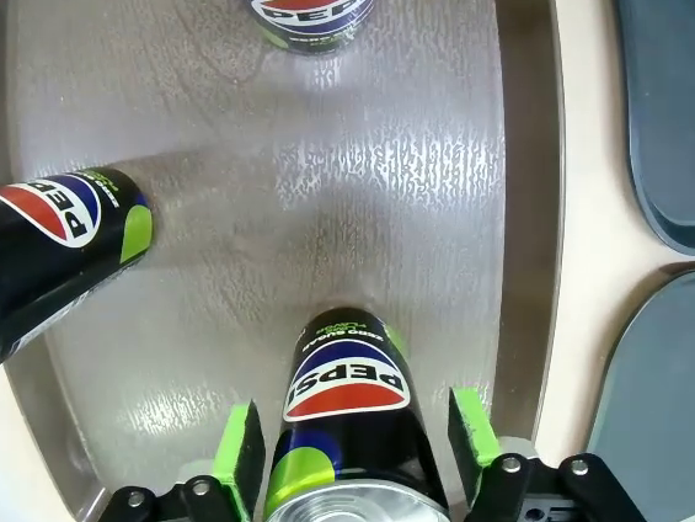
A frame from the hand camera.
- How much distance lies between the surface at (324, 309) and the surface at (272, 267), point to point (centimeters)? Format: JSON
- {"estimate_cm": 3.1}
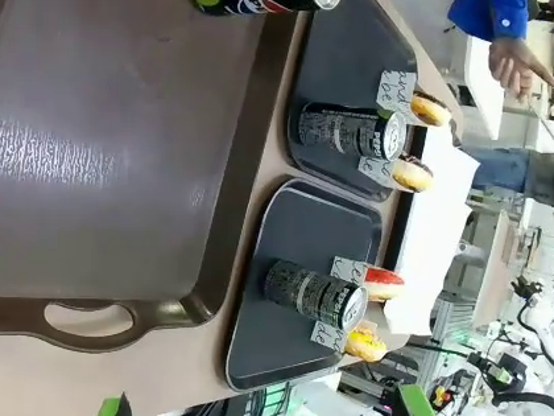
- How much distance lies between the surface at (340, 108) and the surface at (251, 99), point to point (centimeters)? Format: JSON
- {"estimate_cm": 10.3}
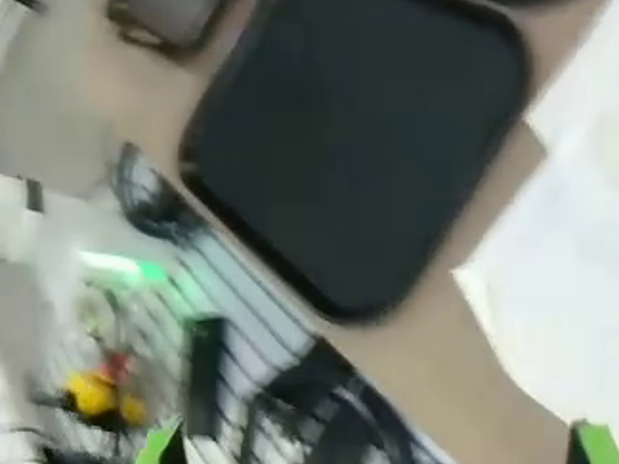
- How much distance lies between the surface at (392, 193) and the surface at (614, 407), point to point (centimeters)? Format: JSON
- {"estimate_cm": 23.9}
